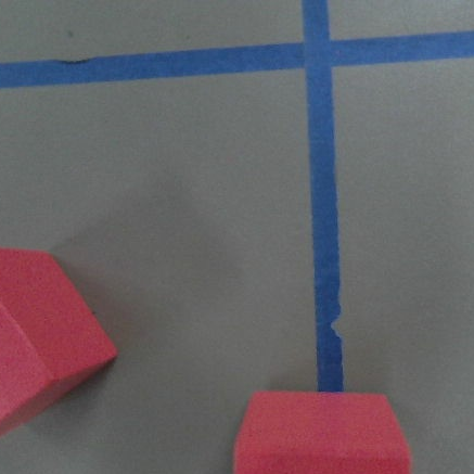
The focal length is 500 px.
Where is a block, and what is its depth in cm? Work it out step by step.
Position in the image: (320, 456)
Endpoints: (234, 456), (409, 456)
Size in pixels = 409 - 234 = 175 px
Actual size: about 4.5 cm
Distance = focal length * actual size / size in pixels = 500 * 4.5 / 175 = 12.9 cm
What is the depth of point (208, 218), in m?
0.195
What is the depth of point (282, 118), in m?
0.193
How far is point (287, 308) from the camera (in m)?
0.192
